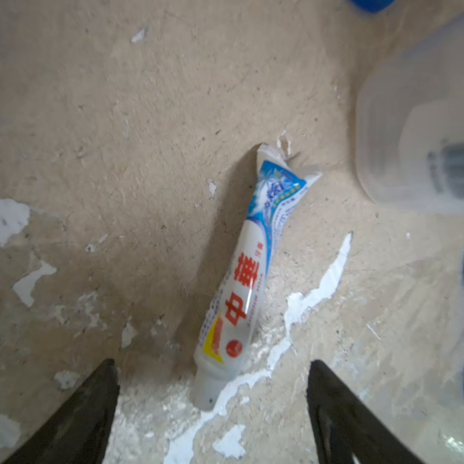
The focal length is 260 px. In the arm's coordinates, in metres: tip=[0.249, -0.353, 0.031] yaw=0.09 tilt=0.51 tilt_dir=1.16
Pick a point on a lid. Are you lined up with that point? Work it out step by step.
Lid: pixel (208, 385)
Where the gripper would land: (211, 373)
Offset right in the image ≈ -0.001 m
Offset up in the image ≈ -0.005 m
Image right, in the arm's axes = (cos(yaw), sin(yaw)) = (cos(0.09), sin(0.09)) = (0.996, 0.090)
Image up, in the arm's axes = (-sin(yaw), cos(yaw)) = (-0.090, 0.996)
Move = offset right × image right + offset up × image up = -0.001 × (0.996, 0.090) + (-0.005) × (-0.090, 0.996) = (-0.001, -0.005) m
New position = tip + move = (0.249, -0.353) + (-0.001, -0.005) = (0.248, -0.358) m
Distance to move = √((-0.001)² + (-0.005)²) = 0.005 m
Lined up (within 0.02 m)? 0.005 < 0.02, so yes
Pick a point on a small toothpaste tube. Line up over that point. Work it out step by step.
Small toothpaste tube: pixel (283, 184)
Where the gripper would land: (211, 373)
Offset right in the image ≈ 0.027 m
Offset up in the image ≈ 0.067 m
Image right, in the arm's axes = (cos(yaw), sin(yaw)) = (cos(0.09), sin(0.09)) = (0.996, 0.090)
Image up, in the arm's axes = (-sin(yaw), cos(yaw)) = (-0.090, 0.996)
Move = offset right × image right + offset up × image up = 0.027 × (0.996, 0.090) + 0.067 × (-0.090, 0.996) = (0.021, 0.069) m
New position = tip + move = (0.249, -0.353) + (0.021, 0.069) = (0.270, -0.284) m
Distance to move = √(0.021² + 0.069²) = 0.072 m
Lined up to begin with (within 0.02 m)? 0.072 ≥ 0.02, so no
